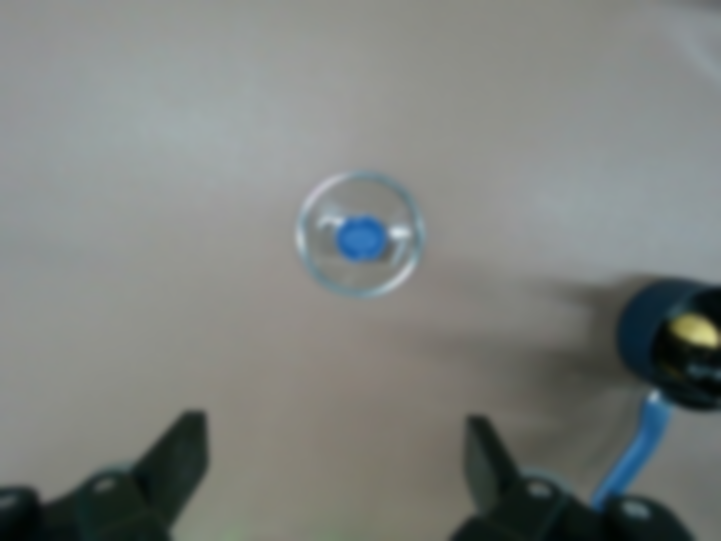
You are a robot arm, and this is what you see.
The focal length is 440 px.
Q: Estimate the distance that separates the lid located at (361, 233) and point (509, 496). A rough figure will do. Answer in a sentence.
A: The vector from the lid located at (361, 233) to point (509, 496) has a length of 46 centimeters.
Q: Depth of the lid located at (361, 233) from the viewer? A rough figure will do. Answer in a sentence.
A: The image puts the lid located at (361, 233) at a depth of 55 centimeters.
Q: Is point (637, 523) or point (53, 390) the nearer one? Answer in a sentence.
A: Of point (637, 523) and point (53, 390), the shallower in depth is point (637, 523).
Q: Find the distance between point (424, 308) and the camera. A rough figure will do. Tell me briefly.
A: The distance between the lens and point (424, 308) is 62 centimeters.
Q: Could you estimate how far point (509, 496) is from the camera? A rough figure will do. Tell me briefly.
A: The z-distance from the camera to point (509, 496) is 10 centimeters.
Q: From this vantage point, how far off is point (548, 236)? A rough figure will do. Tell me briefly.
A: Point (548, 236) is at a depth of 61 centimeters.
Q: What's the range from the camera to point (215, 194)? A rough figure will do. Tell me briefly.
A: From the lens, point (215, 194) is about 59 centimeters away.
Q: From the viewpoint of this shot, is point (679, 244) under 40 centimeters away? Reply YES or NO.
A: NO
